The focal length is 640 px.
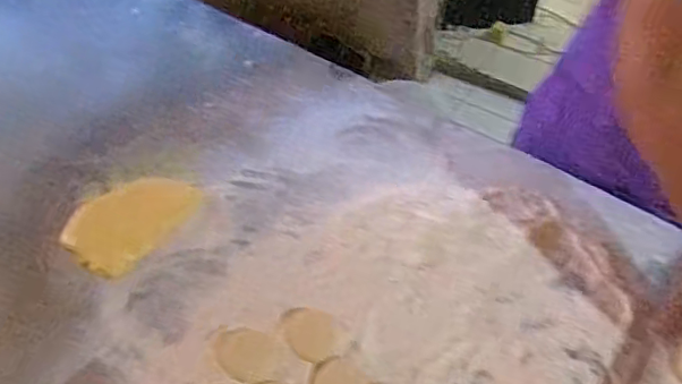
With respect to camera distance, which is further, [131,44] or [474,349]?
[131,44]

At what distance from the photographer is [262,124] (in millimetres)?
808

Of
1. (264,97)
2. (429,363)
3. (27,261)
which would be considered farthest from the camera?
(264,97)

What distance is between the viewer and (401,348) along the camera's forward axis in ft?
1.955

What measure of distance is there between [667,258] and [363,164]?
1.114 feet

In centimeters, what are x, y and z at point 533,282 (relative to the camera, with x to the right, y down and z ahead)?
(19.4, 9.1, 64.1)

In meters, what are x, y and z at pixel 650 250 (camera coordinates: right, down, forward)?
(0.319, 0.061, 0.653)

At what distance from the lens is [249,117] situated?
2.683 ft

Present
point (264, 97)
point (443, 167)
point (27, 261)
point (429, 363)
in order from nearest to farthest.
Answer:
1. point (429, 363)
2. point (27, 261)
3. point (443, 167)
4. point (264, 97)

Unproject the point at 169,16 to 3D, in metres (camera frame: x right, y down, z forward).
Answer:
(-0.258, -0.264, 0.967)

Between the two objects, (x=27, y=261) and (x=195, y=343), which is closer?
(x=195, y=343)

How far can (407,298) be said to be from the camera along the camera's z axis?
24.77 inches

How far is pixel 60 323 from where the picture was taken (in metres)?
0.607

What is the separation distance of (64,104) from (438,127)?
480 millimetres

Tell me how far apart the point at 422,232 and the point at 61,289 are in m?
0.368

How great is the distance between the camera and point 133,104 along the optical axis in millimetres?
838

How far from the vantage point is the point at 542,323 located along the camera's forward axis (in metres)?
0.610

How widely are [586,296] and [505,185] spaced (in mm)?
153

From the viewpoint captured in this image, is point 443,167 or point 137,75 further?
point 137,75

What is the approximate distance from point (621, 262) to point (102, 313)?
1.700ft

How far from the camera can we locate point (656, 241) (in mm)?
660

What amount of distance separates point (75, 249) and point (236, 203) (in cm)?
17.4

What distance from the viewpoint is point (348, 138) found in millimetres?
782
